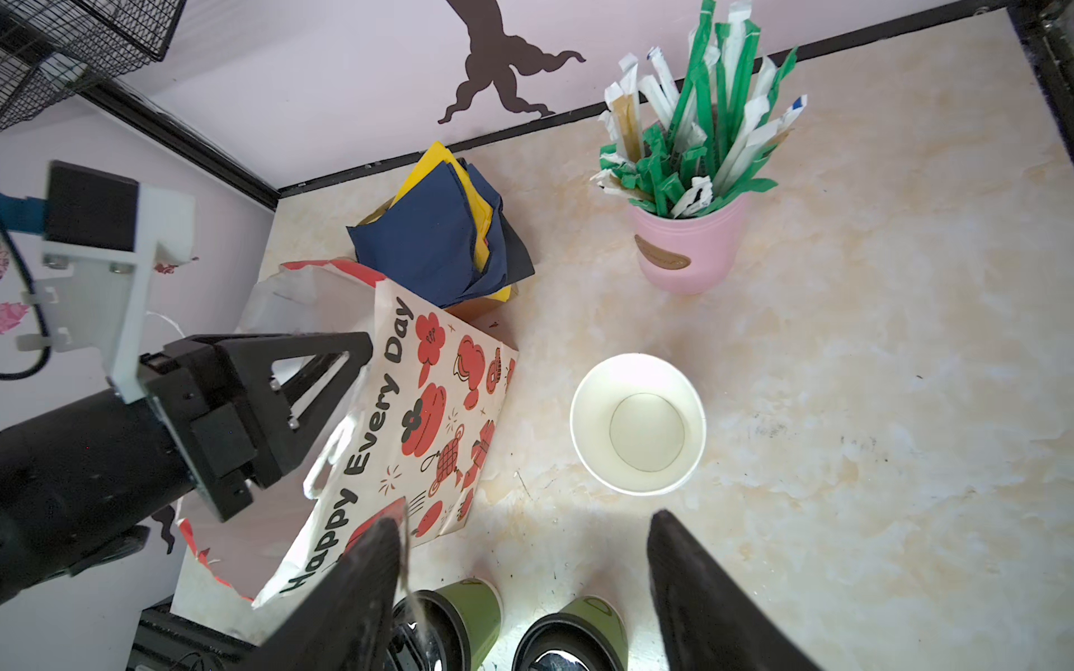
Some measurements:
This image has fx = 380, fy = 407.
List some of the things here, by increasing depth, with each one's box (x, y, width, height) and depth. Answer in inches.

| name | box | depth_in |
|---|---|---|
| green cup | [512, 596, 117, 75] | 11.2 |
| green cup | [385, 578, 117, 93] | 12.6 |
| white paper cup | [569, 353, 137, 142] | 13.0 |
| pink bucket | [630, 193, 120, 101] | 13.7 |
| dark blue cloth | [455, 163, 52, 140] | 17.3 |
| yellow cloth | [393, 142, 99, 129] | 20.0 |
| dark blue cloth | [348, 163, 133, 145] | 21.4 |

